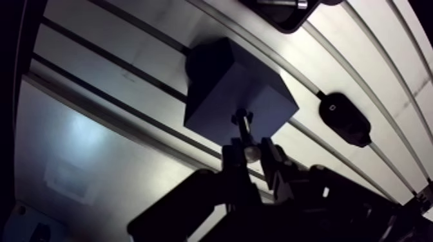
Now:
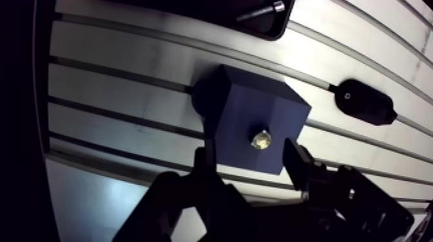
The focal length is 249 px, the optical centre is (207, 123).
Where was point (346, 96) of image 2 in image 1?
[331, 108]
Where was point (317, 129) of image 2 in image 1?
[295, 128]
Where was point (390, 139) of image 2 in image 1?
[355, 159]
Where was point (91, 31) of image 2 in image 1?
out of view
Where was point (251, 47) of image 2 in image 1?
[260, 31]
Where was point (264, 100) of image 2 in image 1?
[258, 87]
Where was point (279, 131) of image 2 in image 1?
[261, 119]
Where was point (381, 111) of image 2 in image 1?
[358, 133]
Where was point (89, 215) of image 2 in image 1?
[50, 145]
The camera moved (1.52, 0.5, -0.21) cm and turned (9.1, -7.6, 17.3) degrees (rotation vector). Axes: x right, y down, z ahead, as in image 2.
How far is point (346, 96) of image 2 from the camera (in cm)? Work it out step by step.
In image 1: (331, 108)
Lens distortion: too large to triangulate
Depth ≈ 26.3 cm
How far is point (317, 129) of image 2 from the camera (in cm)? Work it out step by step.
In image 1: (295, 128)
Lens distortion: too large to triangulate
Depth ≈ 29.2 cm
